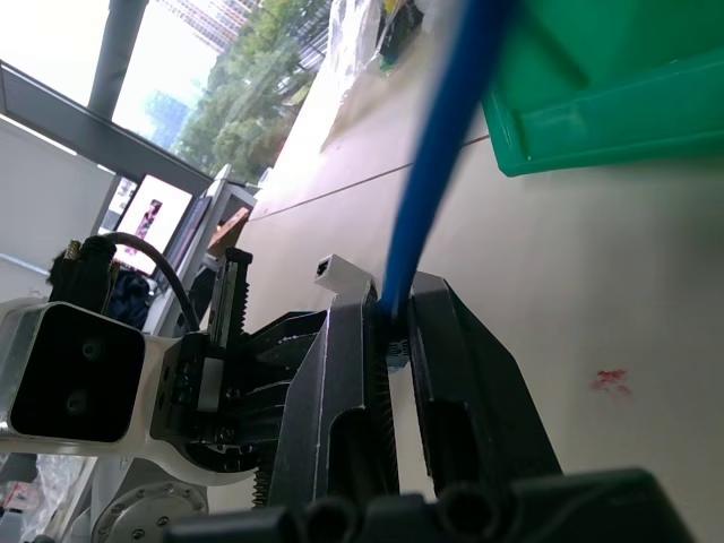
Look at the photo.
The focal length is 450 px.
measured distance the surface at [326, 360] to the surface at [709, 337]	0.127 m.
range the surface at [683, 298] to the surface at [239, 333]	0.162 m.
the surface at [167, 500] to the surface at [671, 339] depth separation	0.089 m.
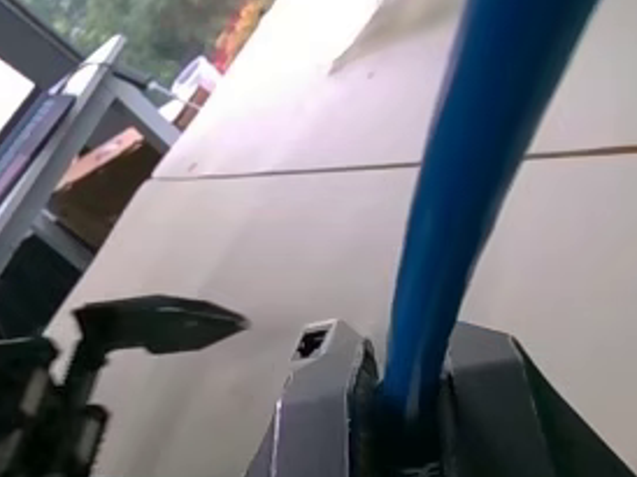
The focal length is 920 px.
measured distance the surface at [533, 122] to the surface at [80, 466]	0.315 m.
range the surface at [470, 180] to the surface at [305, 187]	0.396 m.
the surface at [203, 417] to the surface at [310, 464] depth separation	0.284 m.
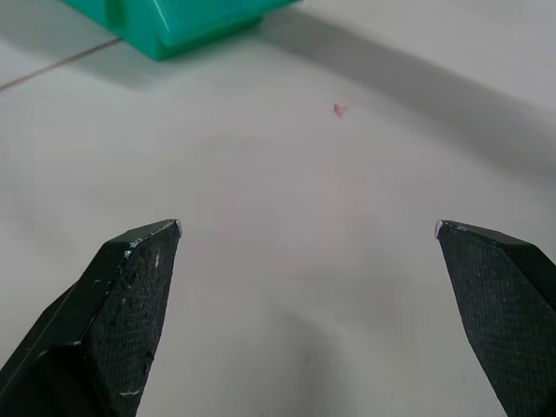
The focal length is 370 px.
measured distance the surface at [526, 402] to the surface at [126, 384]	0.073 m.
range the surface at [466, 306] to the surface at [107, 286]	0.081 m.
